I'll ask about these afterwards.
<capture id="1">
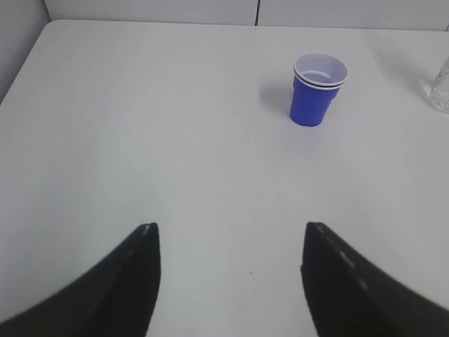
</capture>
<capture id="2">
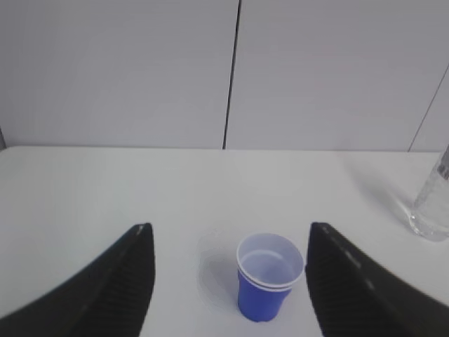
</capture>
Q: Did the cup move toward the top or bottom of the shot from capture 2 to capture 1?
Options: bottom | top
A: top
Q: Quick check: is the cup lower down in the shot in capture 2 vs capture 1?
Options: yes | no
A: yes
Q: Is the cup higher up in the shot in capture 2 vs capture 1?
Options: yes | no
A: no
